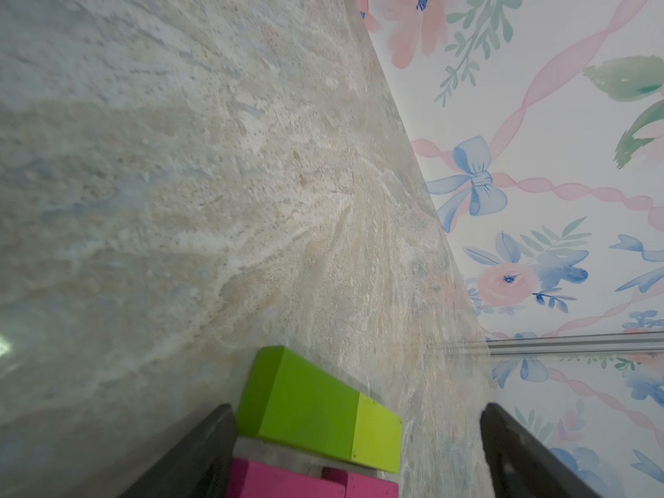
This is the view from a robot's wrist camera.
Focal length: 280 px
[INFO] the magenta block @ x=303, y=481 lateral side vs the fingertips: Left.
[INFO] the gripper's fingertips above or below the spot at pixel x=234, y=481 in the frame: Above.
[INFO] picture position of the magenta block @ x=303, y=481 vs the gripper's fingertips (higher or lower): Lower.
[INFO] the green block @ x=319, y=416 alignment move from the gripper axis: Left: 1.7 cm; down: 2.2 cm.
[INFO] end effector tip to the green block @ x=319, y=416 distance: 3.2 cm.
